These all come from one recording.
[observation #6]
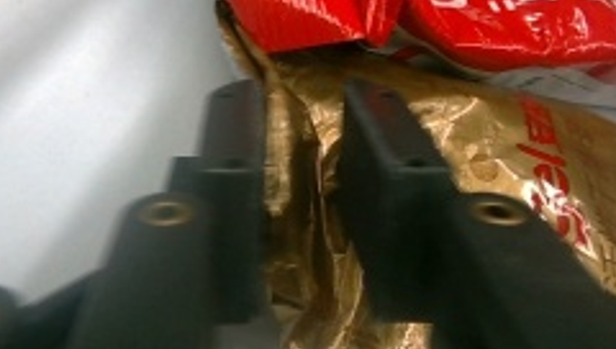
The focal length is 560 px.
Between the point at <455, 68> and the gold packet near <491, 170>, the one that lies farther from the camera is the point at <455, 68>.
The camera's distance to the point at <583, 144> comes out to 13.3 cm.
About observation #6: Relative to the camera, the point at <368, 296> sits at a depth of 8.7 cm.
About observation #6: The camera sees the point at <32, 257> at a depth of 10.0 cm.
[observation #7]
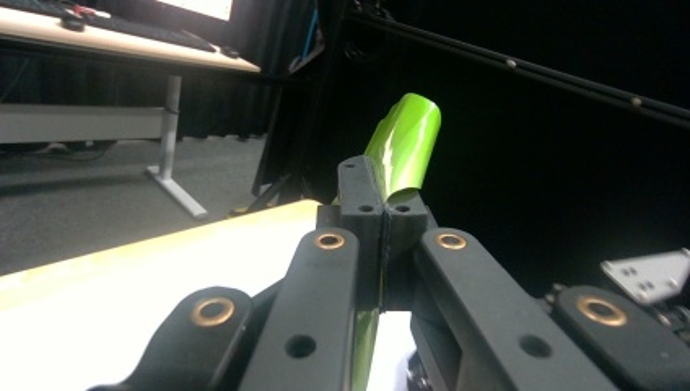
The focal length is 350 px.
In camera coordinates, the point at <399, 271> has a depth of 8.8 cm.
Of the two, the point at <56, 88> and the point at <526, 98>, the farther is the point at <56, 88>.
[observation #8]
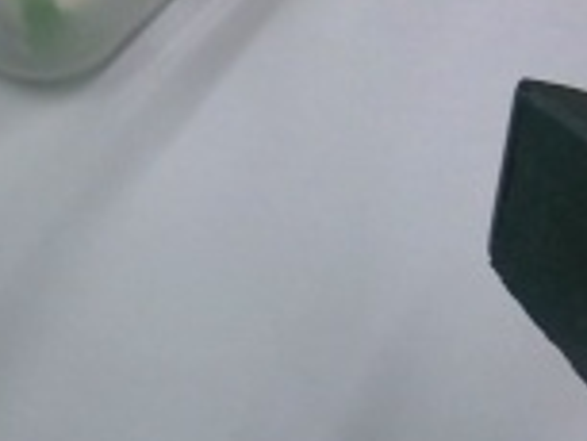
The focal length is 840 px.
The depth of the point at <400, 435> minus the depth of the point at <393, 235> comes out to -2.7 cm.
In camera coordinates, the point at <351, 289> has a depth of 19.3 cm.
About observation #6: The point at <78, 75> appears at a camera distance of 12.1 cm.
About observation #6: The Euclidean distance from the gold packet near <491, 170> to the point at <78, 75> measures 9.1 cm.
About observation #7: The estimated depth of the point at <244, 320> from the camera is 5.7 cm.
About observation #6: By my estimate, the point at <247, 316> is 8.6 cm from the camera.
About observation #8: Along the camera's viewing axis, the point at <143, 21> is 24.6 cm out.
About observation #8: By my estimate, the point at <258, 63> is 23.5 cm from the camera.
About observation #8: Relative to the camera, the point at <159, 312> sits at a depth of 19.0 cm.
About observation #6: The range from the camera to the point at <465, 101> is 12.3 cm.
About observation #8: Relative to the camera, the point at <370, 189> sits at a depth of 20.9 cm.
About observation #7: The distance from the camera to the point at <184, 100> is 220.4 cm.
